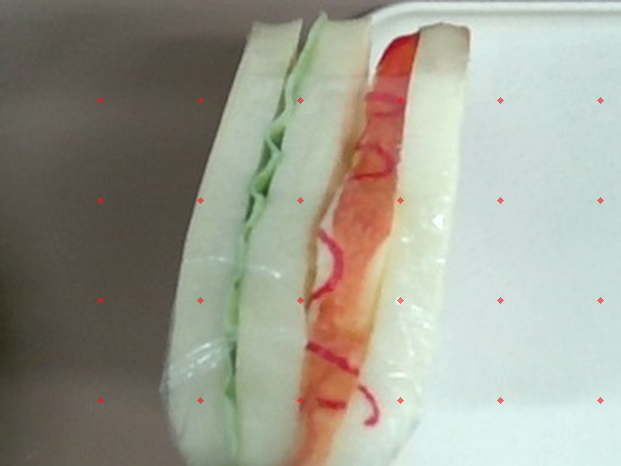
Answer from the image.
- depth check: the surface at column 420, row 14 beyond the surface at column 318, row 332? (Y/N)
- Y
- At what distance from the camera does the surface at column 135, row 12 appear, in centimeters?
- approx. 26.3 centimetres
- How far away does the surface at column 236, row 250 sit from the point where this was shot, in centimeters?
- approx. 13.0 centimetres
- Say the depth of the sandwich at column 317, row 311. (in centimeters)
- approx. 12.2 centimetres
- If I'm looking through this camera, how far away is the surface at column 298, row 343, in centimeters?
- approx. 12.0 centimetres
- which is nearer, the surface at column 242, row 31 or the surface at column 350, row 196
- the surface at column 350, row 196
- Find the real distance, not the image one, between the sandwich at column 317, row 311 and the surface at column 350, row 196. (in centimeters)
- approx. 2.2 centimetres
